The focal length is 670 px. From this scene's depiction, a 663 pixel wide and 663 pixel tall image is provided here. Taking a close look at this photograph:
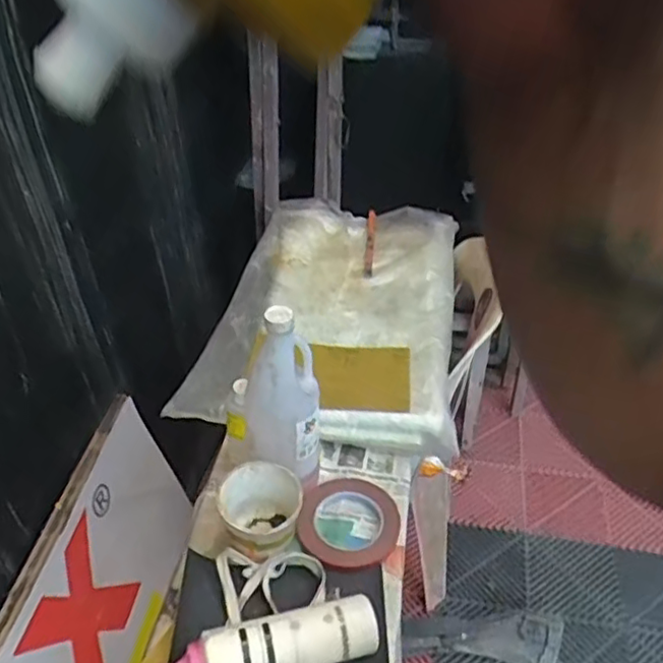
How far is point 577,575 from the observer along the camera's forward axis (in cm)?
152.5

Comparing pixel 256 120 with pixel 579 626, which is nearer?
pixel 579 626

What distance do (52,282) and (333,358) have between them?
47.2cm

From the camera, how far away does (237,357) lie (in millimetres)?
996

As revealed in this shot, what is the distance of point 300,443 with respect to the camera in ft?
2.507

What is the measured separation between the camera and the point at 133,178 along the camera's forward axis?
1.345 m

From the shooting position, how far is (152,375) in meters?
1.386

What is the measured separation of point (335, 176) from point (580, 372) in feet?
5.394

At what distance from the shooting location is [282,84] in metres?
1.678

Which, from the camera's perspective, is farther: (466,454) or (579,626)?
(466,454)

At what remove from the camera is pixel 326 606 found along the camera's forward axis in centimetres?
66.6

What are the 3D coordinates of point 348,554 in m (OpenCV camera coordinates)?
(0.019, 0.256, 0.765)

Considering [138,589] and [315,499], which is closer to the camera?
[315,499]

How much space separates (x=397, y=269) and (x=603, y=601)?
898 mm

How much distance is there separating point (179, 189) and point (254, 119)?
305 mm

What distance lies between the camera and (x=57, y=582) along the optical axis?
3.422 feet

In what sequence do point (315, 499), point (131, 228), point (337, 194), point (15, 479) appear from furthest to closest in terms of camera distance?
point (337, 194)
point (131, 228)
point (15, 479)
point (315, 499)

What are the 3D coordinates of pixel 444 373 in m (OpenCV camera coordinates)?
(0.161, 0.060, 0.946)

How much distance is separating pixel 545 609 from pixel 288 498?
915mm

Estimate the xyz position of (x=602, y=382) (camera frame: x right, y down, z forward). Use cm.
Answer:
(11.0, 2.1, 27.1)

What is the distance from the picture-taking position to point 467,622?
140.3 centimetres

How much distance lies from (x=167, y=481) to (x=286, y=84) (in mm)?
1005

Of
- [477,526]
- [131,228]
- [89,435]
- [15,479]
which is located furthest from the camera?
[477,526]
